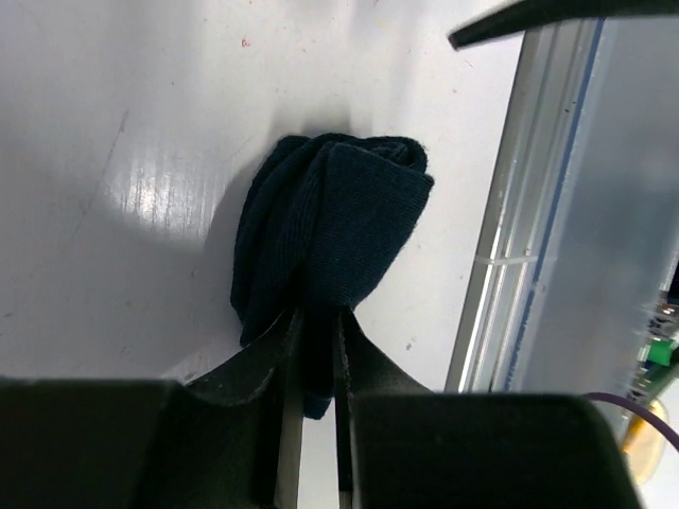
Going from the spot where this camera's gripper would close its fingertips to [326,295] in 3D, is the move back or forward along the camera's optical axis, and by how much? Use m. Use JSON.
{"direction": "back", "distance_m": 0.018}

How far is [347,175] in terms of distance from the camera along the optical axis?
0.126m

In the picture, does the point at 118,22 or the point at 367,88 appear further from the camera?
the point at 367,88

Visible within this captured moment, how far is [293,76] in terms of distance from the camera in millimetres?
137

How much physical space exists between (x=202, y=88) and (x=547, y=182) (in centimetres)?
23.5

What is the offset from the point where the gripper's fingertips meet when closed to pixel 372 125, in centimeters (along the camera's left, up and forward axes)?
(-2.0, 7.0, 1.6)

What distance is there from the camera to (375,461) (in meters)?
0.033

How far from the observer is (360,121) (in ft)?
0.526

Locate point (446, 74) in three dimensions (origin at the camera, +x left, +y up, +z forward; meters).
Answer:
(-0.049, 0.082, 0.185)

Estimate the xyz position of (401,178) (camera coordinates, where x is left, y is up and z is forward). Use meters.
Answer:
(-0.019, 0.024, 0.127)

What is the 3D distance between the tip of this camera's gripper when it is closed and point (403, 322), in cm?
7.6

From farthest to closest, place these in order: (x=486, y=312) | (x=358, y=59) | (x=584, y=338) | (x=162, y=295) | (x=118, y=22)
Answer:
(x=584, y=338) > (x=486, y=312) > (x=358, y=59) > (x=162, y=295) > (x=118, y=22)

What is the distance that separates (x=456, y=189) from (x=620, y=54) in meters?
0.195

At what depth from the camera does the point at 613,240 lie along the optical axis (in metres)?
0.396

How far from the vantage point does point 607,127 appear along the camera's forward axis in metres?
0.312

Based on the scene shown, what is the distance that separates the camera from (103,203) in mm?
110

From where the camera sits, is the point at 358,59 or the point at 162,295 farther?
the point at 358,59

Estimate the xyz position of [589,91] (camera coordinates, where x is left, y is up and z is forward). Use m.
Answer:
(-0.168, 0.110, 0.274)

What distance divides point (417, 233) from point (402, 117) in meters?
0.056

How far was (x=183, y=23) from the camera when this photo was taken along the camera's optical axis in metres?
0.111

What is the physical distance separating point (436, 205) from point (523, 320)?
14.7cm

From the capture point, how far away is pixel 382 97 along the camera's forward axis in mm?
164

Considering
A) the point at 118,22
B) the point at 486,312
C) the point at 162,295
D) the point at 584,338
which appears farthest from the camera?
the point at 584,338

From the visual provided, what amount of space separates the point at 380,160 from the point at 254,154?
0.041m

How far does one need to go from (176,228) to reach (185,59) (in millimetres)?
48

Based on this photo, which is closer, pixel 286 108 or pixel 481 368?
pixel 286 108

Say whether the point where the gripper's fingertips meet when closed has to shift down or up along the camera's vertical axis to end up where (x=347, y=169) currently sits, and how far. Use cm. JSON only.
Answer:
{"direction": "up", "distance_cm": 4.4}
